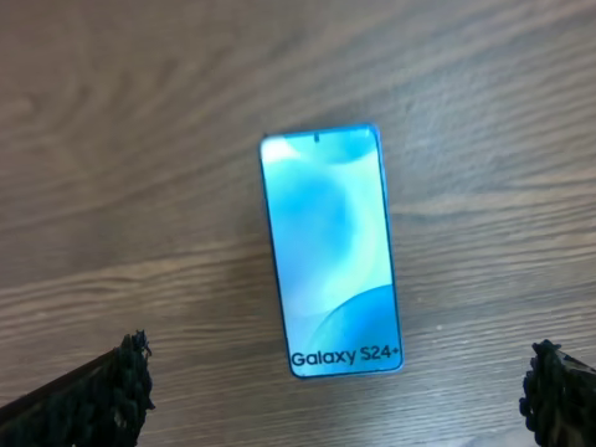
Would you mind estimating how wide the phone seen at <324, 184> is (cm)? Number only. 7.2
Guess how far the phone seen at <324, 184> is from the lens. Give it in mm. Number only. 250
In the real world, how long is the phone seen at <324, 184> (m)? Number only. 0.156
